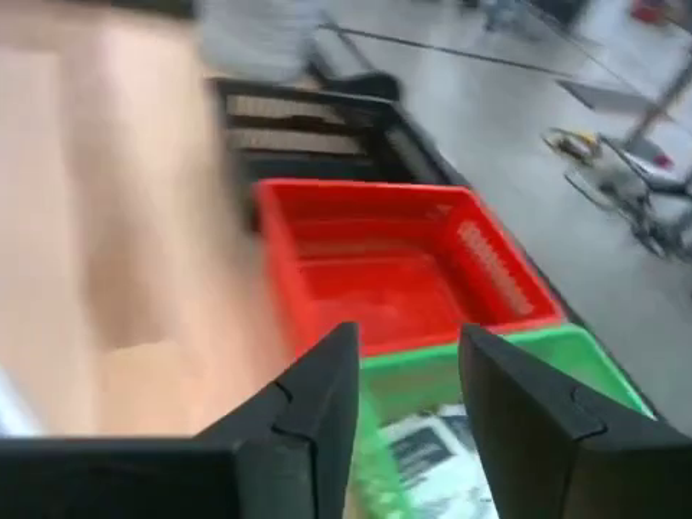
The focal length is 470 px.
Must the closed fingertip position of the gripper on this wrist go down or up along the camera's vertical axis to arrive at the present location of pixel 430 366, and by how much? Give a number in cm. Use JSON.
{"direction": "down", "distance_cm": 3.0}

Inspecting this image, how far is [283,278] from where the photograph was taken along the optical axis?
238 millimetres

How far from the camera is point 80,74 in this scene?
360 millimetres

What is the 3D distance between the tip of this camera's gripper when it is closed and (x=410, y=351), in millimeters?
99

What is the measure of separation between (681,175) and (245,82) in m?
3.271

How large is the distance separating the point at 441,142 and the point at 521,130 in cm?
78.6

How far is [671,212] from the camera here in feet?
8.605

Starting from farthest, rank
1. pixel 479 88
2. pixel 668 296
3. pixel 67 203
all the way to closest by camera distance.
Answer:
pixel 479 88
pixel 668 296
pixel 67 203

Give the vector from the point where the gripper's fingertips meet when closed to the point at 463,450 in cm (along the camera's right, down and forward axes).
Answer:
(4.0, 7.0, 10.6)

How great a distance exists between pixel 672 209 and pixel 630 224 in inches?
14.93

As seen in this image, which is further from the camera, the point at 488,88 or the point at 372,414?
the point at 488,88

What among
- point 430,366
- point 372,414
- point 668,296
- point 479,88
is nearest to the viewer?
point 372,414

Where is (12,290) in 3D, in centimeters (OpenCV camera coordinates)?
(-15.7, 1.5, 22.6)

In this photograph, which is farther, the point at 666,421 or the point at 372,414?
the point at 666,421

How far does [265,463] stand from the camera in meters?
0.040

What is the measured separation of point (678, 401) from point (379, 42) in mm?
2609

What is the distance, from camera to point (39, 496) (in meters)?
0.037

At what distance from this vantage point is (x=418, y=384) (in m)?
0.218

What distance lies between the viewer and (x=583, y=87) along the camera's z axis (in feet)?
12.558

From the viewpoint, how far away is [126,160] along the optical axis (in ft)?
1.023

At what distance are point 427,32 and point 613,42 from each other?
7.182ft

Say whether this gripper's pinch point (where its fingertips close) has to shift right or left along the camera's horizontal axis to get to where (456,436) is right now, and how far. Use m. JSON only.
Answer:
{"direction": "right", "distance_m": 0.038}

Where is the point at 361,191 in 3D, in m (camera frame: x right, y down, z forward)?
(0.009, -0.041, 0.279)

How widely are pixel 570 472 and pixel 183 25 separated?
526 millimetres

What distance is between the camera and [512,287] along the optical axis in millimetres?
284

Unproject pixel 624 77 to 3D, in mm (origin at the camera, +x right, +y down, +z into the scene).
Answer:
(2575, -1682, 4178)

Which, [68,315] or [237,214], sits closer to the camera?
[68,315]
